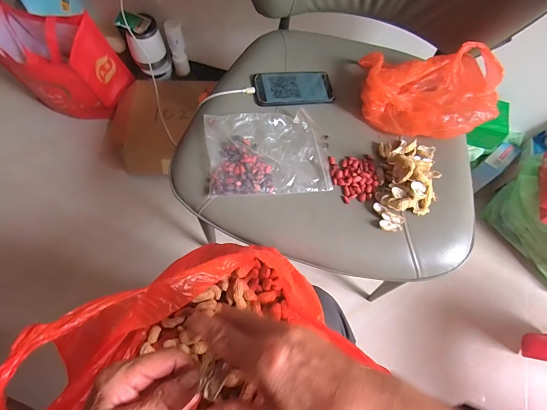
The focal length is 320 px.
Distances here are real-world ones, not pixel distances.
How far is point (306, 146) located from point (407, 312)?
56.9cm

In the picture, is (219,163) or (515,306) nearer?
(219,163)

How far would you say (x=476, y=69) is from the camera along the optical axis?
508mm

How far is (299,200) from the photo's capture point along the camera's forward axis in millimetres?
481

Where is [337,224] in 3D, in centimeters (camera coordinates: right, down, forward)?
(9.4, 2.9, 47.2)

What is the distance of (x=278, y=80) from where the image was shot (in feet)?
1.855

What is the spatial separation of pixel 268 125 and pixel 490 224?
2.565 feet

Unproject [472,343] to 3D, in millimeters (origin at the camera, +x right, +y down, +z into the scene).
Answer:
(498, 347, 807)

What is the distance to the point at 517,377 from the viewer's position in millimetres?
796

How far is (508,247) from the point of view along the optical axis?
0.913 meters

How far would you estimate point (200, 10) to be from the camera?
2.925 ft

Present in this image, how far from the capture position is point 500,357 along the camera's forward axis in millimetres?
793

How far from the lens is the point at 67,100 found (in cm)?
94.4

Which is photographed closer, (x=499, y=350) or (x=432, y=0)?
(x=432, y=0)

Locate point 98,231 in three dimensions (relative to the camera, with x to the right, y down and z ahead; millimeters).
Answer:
(-514, 79, 949)

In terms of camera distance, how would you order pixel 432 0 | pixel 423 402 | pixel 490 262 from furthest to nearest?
pixel 490 262
pixel 432 0
pixel 423 402

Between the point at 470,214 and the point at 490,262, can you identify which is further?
the point at 490,262

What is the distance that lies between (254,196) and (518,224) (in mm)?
785

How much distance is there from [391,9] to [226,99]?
34.6cm

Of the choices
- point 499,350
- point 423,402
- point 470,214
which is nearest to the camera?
point 423,402

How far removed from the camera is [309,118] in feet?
1.718

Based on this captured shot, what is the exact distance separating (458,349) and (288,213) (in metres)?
0.640

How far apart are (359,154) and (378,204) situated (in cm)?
9.5
